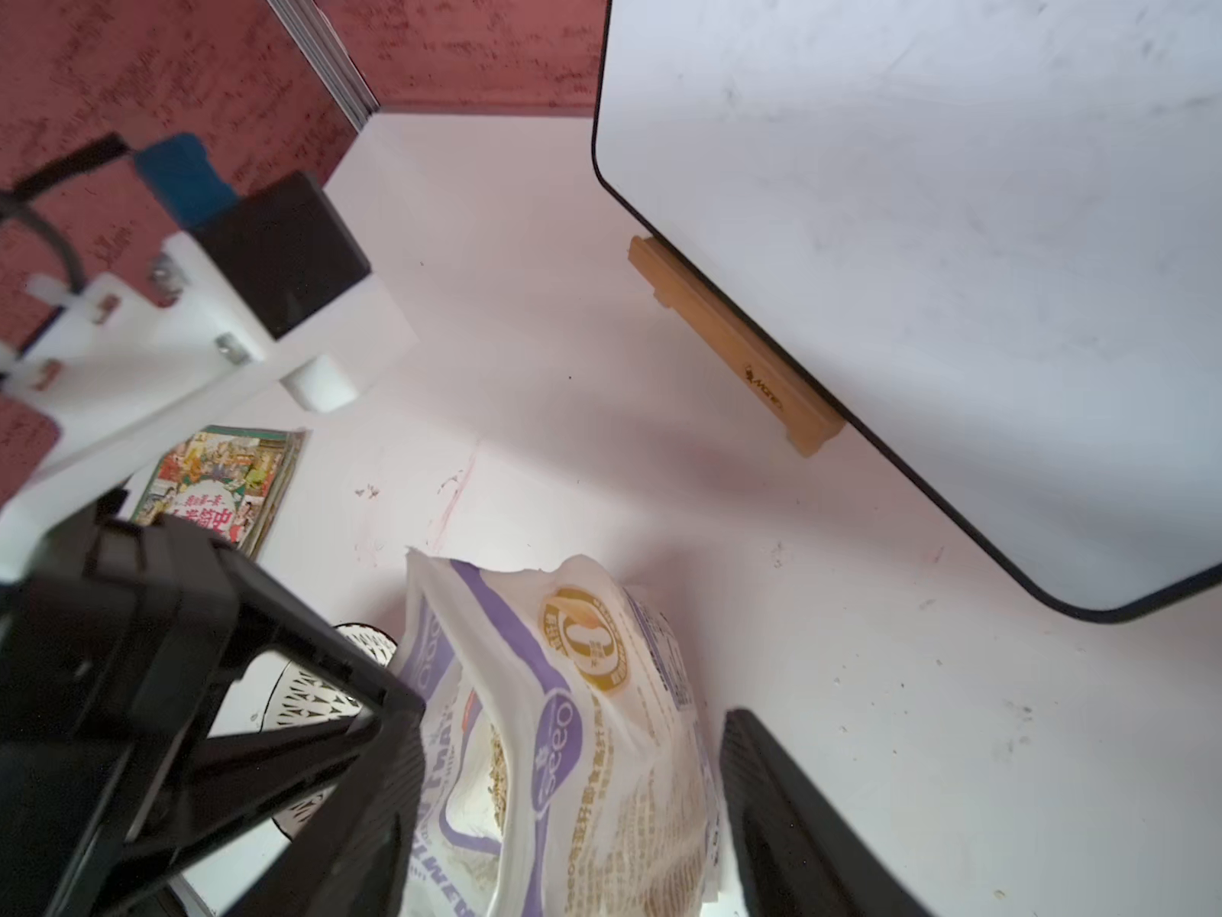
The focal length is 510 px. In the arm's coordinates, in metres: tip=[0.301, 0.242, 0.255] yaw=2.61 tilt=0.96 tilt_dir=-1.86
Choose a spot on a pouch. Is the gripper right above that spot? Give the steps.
Pouch: at (602, 660)
Going straight down, the gripper lands at: (666, 733)
Error right in the image ≈ -0.018 m
Error up in the image ≈ 0.022 m
Image right, in the arm's axes = (cos(yaw), sin(yaw)) = (cos(2.61), sin(2.61)) = (-0.862, 0.507)
Image up, in the arm's axes = (-sin(yaw), cos(yaw)) = (-0.507, -0.862)
Move = error right × image right + error up × image up = -0.018 × (-0.862, 0.507) + 0.022 × (-0.507, -0.862) = (0.004, -0.028) m
New position = tip + move = (0.301, 0.242) + (0.004, -0.028) = (0.305, 0.214) m
Distance to move = √(0.004² + (-0.028)²) = 0.028 m
Lined up (within 0.02 m)? 0.028 ≥ 0.02, so no
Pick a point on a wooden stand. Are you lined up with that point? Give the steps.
Wooden stand: at (728, 341)
Going straight down, the gripper lands at: (666, 733)
Error right in the image ≈ 0.045 m
Error up in the image ≈ 0.209 m
Image right, in the arm's axes = (cos(yaw), sin(yaw)) = (cos(2.61), sin(2.61)) = (-0.862, 0.507)
Image up, in the arm's axes = (-sin(yaw), cos(yaw)) = (-0.507, -0.862)
Move = error right × image right + error up × image up = 0.045 × (-0.862, 0.507) + 0.209 × (-0.507, -0.862) = (-0.145, -0.157) m
New position = tip + move = (0.301, 0.242) + (-0.145, -0.157) = (0.156, 0.085) m
Distance to move = √((-0.145)² + (-0.157)²) = 0.214 m
Lined up (within 0.02 m)? 0.214 ≥ 0.02, so no
